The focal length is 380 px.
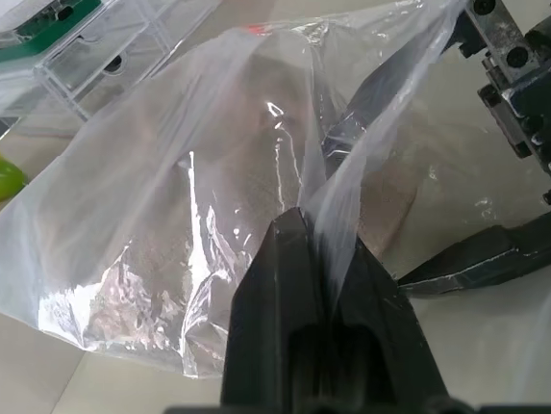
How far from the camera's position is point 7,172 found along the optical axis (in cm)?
34.2

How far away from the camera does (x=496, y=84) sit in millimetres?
112

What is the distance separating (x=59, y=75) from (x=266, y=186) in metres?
0.313

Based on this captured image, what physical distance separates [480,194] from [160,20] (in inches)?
15.07

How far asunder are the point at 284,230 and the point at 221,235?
42 mm

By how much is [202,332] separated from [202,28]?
44.0 centimetres

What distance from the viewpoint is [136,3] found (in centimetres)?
38.6

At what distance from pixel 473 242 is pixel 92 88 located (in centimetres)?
35.7

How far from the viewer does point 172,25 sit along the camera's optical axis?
426 millimetres

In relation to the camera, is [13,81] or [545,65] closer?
[545,65]

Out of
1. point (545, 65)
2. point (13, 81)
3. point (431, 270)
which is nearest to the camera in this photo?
point (545, 65)

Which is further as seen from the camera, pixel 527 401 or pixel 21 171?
pixel 21 171

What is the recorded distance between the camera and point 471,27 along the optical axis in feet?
0.348

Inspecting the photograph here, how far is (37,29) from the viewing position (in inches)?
13.63

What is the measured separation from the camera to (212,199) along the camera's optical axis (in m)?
0.117

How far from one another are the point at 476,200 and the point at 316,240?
12.8 cm

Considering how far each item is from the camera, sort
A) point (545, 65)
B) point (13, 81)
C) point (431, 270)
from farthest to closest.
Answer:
point (13, 81) > point (431, 270) > point (545, 65)

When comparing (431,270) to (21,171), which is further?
(21,171)

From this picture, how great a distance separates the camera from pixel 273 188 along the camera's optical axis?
11.8 cm

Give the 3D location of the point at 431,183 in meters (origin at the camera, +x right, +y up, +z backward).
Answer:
(0.077, 0.012, -0.186)

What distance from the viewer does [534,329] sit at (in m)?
0.137

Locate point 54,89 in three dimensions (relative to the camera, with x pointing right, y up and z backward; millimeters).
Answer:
(-198, 106, -333)

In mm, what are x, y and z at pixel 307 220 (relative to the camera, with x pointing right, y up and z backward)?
(7, -3, -82)
